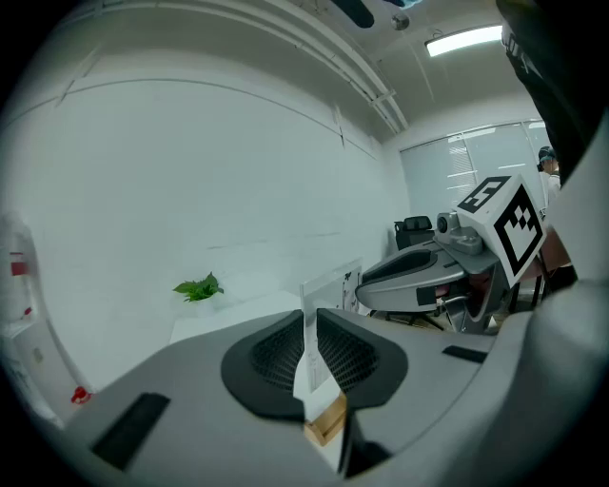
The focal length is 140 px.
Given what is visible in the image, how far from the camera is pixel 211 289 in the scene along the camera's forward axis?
0.550 m

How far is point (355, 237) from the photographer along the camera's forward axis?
1354 millimetres

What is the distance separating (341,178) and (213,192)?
107.5 centimetres

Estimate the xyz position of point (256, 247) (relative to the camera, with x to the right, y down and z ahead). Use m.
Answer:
(-0.269, 0.026, 0.760)

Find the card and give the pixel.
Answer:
(309,347)

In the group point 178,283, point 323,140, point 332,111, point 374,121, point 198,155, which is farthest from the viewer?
point 374,121

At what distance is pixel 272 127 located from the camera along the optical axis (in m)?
0.831

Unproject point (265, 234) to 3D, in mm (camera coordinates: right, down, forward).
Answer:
(-231, -49, 795)

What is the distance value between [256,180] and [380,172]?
192.5 centimetres

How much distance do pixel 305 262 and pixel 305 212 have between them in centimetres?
34.2

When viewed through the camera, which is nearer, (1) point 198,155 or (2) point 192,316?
(2) point 192,316

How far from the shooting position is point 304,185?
98.2 centimetres

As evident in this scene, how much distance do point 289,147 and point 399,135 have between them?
87.88 inches

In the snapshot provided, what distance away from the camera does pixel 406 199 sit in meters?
1.948

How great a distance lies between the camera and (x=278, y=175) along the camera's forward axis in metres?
0.858

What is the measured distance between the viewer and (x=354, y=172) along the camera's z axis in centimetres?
141.8

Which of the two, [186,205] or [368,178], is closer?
[186,205]

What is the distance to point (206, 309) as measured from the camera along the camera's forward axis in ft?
1.678
